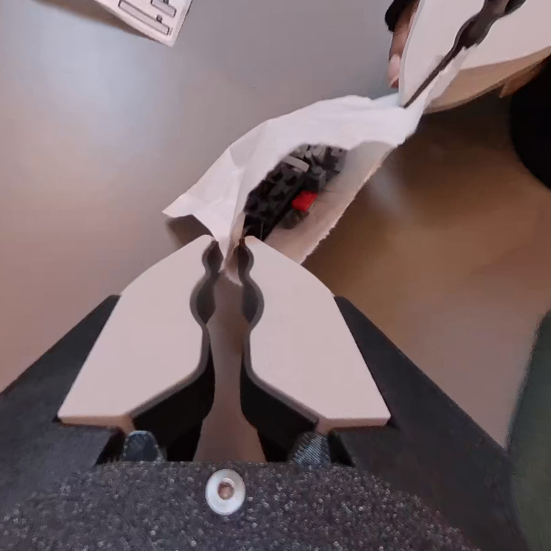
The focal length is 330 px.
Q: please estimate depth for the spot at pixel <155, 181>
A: 18.5 centimetres
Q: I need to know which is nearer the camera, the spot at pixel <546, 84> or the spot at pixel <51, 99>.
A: The spot at pixel <51, 99>
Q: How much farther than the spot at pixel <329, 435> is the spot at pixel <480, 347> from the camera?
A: 18.5 centimetres
